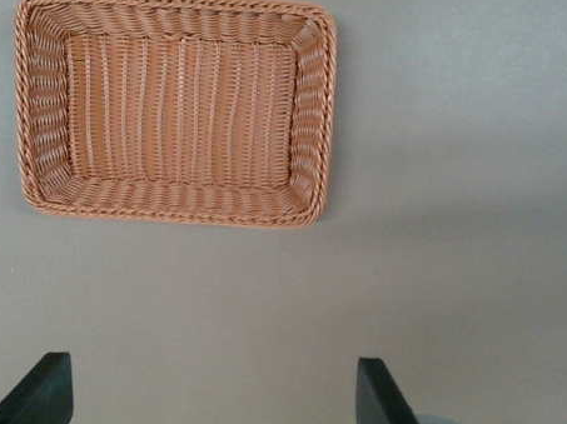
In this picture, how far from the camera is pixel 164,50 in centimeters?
56.3cm or so.
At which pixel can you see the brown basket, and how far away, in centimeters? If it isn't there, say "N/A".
175,108, 57.7cm
